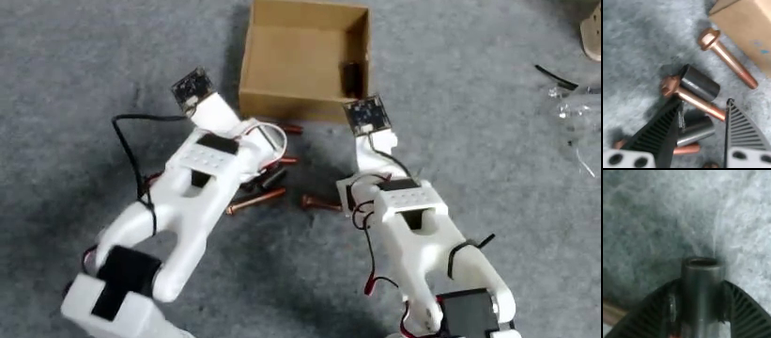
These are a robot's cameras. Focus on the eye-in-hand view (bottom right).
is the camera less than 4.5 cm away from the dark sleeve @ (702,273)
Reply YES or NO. NO
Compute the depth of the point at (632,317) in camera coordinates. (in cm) 9.5 cm
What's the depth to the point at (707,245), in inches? 4.8 in
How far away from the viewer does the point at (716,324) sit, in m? 0.108 m
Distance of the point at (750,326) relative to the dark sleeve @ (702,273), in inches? 1.0 in
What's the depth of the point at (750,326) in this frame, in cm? 9.3 cm
